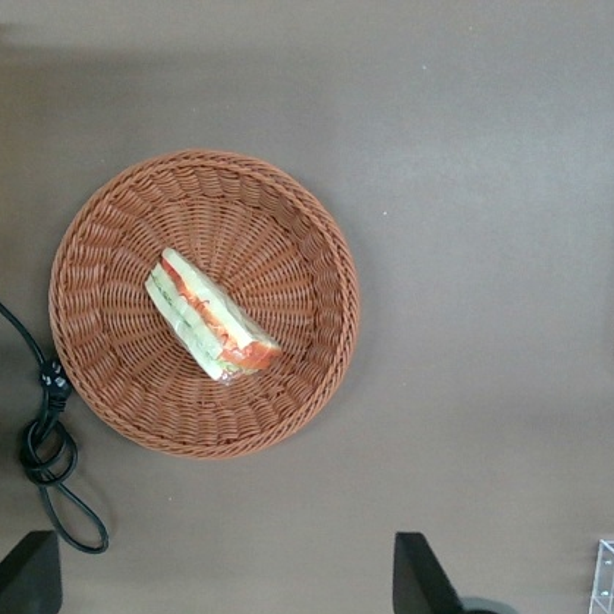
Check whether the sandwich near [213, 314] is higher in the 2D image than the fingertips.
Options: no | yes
yes
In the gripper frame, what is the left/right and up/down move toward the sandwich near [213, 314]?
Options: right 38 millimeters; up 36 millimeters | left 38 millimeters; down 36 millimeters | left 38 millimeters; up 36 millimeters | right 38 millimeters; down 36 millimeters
left 38 millimeters; up 36 millimeters
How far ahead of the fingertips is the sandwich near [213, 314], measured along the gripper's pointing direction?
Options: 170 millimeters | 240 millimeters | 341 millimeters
341 millimeters
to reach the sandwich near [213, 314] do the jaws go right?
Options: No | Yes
No
